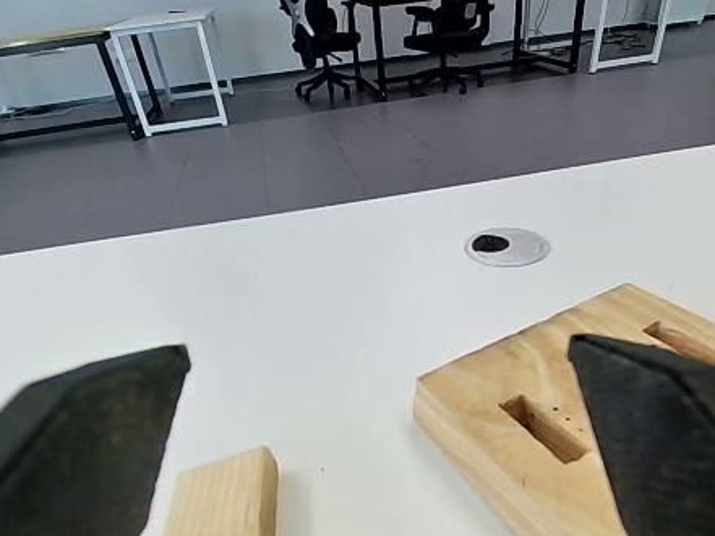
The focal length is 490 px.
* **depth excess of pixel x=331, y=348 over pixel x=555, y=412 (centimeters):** 9.4
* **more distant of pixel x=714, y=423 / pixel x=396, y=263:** pixel x=396, y=263
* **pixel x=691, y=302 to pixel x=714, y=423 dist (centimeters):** 30.3
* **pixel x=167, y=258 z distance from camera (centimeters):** 41.5
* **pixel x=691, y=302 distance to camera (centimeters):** 31.2
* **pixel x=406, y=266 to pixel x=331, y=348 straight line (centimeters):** 10.8
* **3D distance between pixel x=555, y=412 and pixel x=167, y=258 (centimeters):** 33.2
